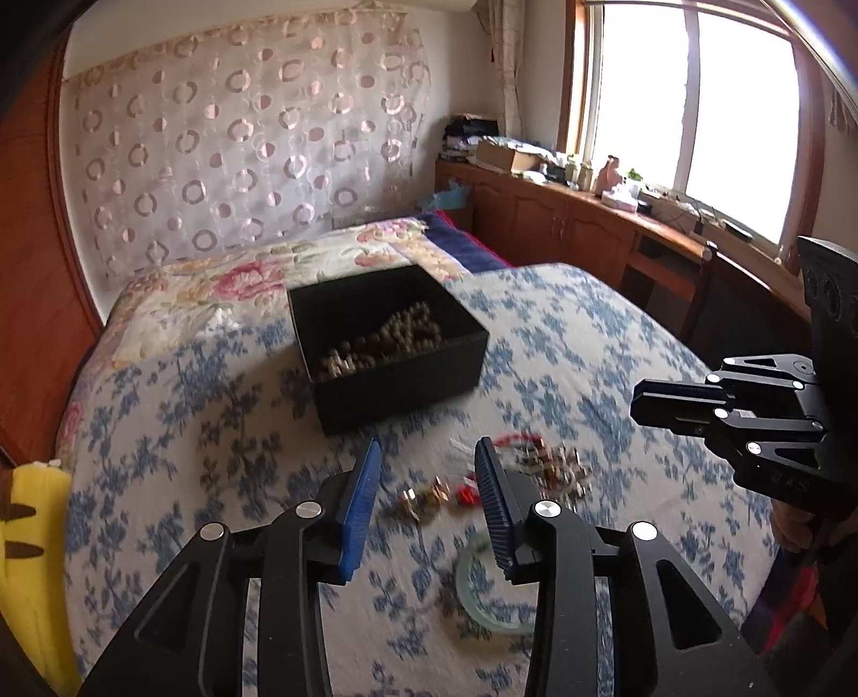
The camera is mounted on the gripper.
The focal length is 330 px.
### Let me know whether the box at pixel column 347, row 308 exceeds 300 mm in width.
No

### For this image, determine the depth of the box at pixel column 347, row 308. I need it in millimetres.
Somewhere near 300 mm.

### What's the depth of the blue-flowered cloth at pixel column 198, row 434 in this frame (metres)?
0.212 m or so.

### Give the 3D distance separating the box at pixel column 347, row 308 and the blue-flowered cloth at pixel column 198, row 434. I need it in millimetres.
Looks like 176 mm.

